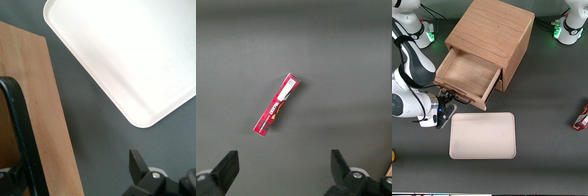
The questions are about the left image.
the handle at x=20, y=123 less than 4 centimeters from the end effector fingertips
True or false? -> false
